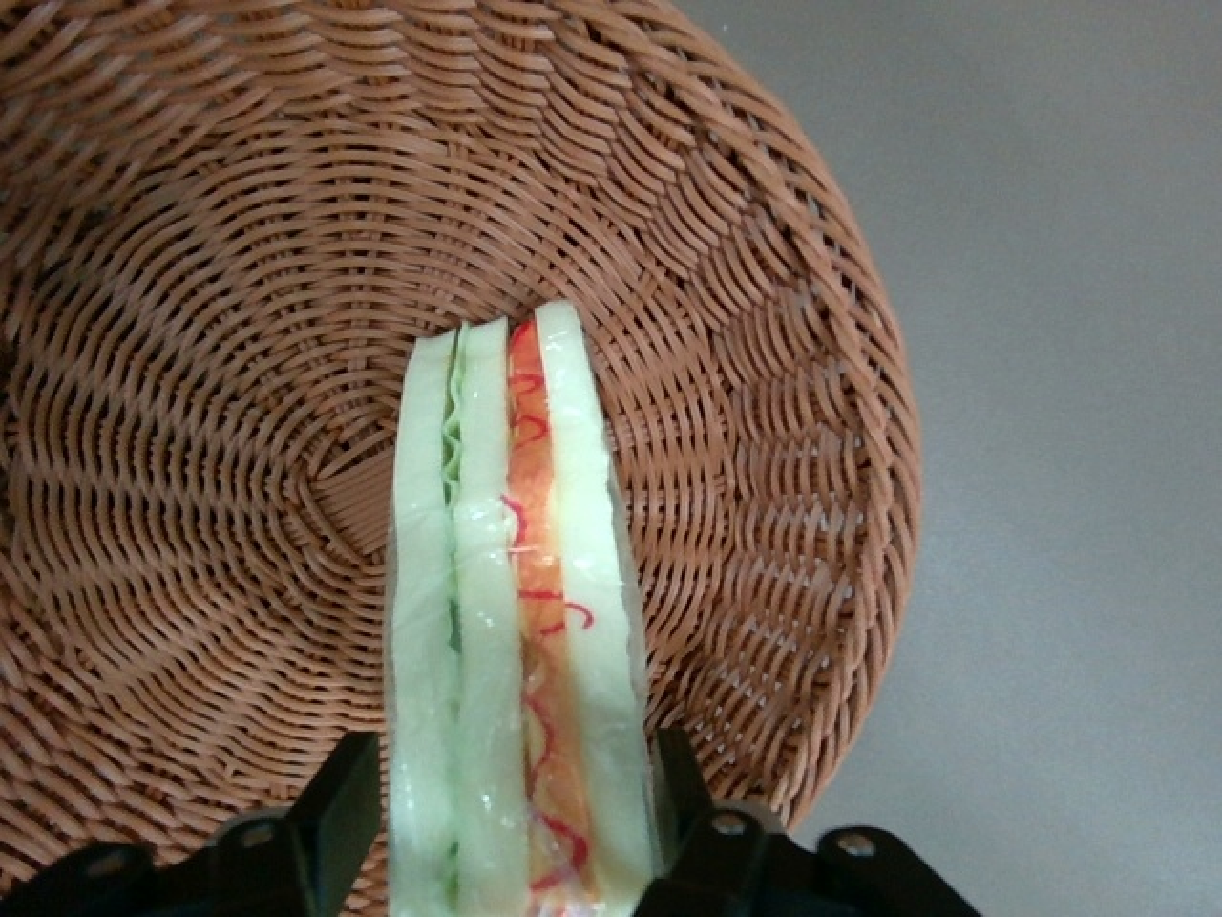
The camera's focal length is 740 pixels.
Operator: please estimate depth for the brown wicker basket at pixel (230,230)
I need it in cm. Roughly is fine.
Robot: 20
